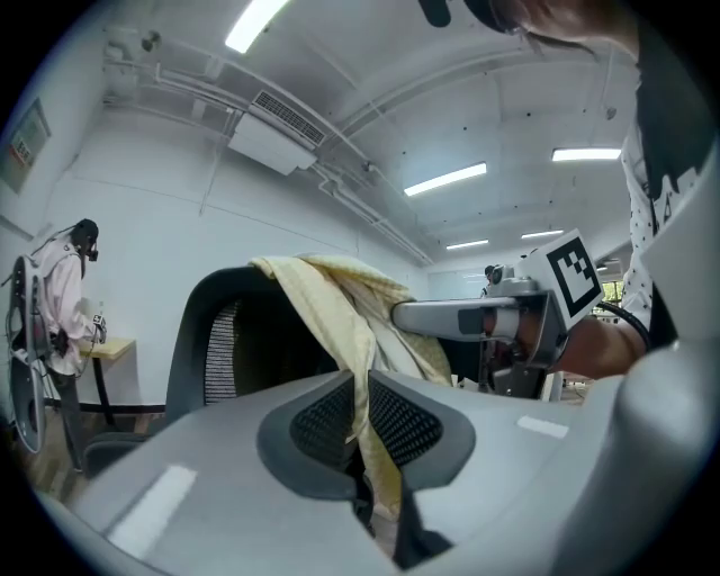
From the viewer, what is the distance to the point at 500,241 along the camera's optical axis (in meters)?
4.52

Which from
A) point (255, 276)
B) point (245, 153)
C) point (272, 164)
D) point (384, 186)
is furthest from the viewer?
point (384, 186)

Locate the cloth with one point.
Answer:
(361, 371)

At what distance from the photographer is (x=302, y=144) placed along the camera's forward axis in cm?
158.7

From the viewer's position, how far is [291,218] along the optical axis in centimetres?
228.8

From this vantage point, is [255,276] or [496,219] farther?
[496,219]

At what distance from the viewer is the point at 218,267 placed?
1527 mm

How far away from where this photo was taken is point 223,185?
4.899 ft

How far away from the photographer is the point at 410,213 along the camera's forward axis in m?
4.31

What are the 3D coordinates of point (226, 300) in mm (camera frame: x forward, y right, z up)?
(134, -124, -12)

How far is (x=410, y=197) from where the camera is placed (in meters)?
3.73

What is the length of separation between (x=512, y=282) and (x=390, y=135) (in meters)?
3.15

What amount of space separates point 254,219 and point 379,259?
9.399 feet

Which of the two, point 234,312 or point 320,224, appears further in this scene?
point 320,224

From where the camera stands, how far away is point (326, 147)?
2078mm

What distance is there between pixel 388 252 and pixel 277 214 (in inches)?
118.53

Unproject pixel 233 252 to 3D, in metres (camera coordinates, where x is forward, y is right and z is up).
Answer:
(1.656, -1.446, 0.410)

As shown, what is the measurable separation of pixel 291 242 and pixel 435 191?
337.5 centimetres
